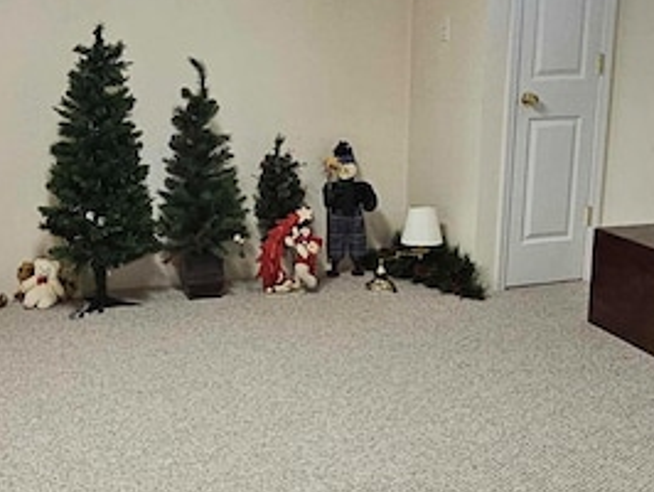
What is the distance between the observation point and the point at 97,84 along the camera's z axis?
4.85 metres

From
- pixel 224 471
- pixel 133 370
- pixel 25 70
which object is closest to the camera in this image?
pixel 224 471

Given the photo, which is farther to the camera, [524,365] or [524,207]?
[524,207]

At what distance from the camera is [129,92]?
5.17 m

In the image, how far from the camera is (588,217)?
18.0ft

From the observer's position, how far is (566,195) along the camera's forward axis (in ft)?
17.8

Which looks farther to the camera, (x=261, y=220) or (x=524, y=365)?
(x=261, y=220)

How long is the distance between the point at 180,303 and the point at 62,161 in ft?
2.82

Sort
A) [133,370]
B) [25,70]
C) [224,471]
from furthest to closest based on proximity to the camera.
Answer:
[25,70]
[133,370]
[224,471]

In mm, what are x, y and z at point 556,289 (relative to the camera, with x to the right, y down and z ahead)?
(1104, 213, 5378)

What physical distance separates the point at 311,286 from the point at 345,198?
49 centimetres

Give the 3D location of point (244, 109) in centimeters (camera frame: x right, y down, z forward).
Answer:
(-41, -67, 545)

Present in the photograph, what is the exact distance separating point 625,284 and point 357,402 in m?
1.35

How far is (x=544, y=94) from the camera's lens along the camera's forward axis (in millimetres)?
5240

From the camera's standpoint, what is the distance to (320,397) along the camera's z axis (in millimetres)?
3866

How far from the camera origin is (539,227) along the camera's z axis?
539cm

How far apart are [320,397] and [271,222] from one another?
1.73m

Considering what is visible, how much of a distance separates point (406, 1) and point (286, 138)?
93 centimetres

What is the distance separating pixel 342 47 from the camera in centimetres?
560

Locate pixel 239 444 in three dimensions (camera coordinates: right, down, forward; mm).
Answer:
(-278, 628, 3435)

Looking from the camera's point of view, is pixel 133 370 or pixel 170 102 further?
pixel 170 102

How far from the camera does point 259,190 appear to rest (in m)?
5.46

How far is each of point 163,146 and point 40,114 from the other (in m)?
0.61
